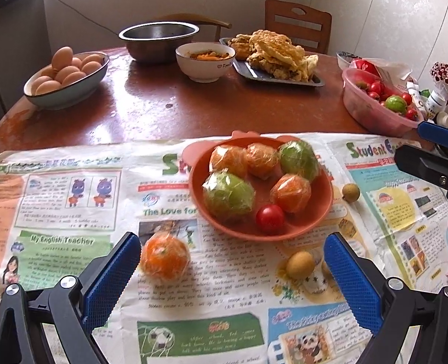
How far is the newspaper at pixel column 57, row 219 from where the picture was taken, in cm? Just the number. 19.9
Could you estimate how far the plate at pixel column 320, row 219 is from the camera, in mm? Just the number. 208
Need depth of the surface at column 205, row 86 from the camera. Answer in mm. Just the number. 399
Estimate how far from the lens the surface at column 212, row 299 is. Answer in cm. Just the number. 17.7
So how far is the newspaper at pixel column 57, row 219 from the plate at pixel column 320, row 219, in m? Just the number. 0.276
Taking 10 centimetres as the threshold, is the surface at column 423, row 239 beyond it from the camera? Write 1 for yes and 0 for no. 1
